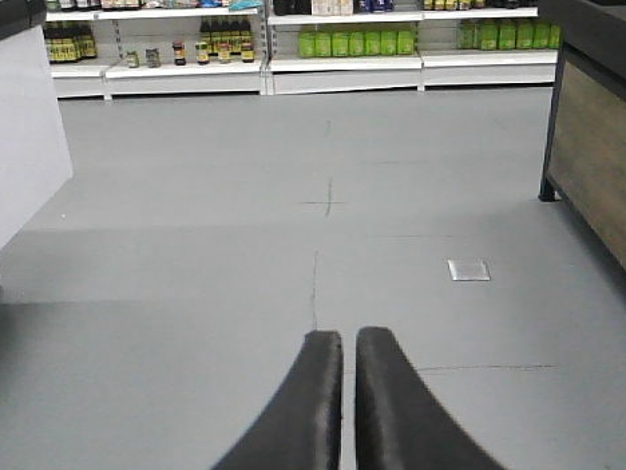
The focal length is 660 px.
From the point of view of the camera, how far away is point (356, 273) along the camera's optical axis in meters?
2.033

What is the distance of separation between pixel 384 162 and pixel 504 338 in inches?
51.47

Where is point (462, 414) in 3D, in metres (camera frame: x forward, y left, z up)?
(1.466, -0.328, -0.395)

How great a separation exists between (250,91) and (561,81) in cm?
218.5

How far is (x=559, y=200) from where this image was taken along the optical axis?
7.992 feet

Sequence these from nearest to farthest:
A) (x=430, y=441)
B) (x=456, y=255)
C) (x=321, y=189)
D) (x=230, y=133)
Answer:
(x=430, y=441) < (x=456, y=255) < (x=321, y=189) < (x=230, y=133)

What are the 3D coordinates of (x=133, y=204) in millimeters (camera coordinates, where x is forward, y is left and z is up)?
(2589, 692, 120)

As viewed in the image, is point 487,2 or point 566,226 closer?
point 566,226

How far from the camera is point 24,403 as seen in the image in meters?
1.594

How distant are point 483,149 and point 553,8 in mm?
955

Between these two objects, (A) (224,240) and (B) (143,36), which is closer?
(A) (224,240)

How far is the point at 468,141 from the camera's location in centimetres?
307.2

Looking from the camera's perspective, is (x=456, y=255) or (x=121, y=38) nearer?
(x=456, y=255)

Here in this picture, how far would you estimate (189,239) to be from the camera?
230.0 centimetres

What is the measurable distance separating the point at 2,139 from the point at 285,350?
2.744 ft

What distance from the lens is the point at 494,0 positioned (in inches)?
151.76

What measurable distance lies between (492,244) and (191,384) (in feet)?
3.557

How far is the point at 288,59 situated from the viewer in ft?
13.193

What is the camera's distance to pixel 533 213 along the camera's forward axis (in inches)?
92.29

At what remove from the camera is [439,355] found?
65.06 inches

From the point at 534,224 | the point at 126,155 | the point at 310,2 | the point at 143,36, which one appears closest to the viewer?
the point at 534,224

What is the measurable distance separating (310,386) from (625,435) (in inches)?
58.58

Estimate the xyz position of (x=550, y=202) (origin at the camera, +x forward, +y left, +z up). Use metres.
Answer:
(2.416, -0.875, 0.119)
